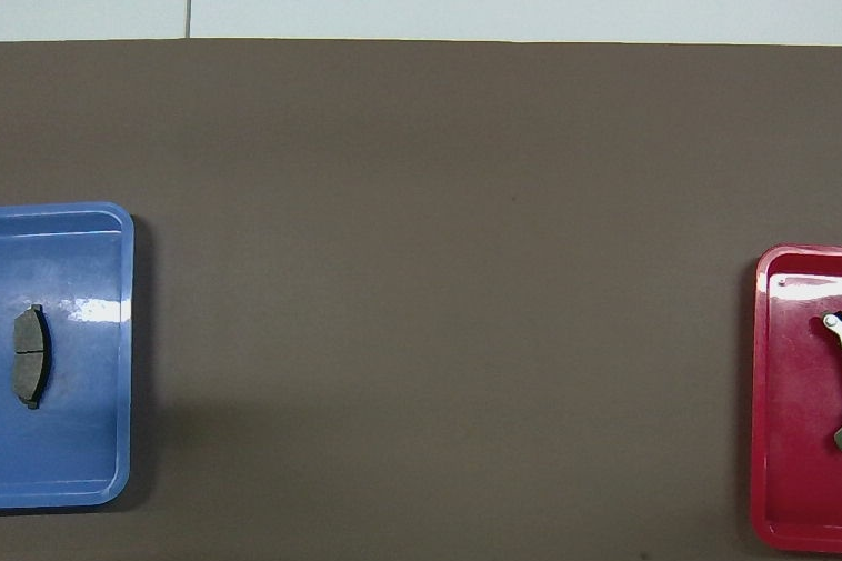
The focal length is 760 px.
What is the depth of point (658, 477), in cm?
84.5
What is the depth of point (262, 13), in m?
0.907
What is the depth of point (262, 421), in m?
0.851
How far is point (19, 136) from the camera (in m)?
0.887
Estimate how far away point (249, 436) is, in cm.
84.8
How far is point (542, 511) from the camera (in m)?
0.841
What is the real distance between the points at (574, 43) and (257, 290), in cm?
46.9
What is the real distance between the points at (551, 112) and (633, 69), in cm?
11.1
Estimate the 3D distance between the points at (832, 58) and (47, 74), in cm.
92.5
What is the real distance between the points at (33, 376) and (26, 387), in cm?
1.5
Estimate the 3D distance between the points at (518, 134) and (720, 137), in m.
0.235
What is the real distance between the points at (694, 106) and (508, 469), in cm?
47.3
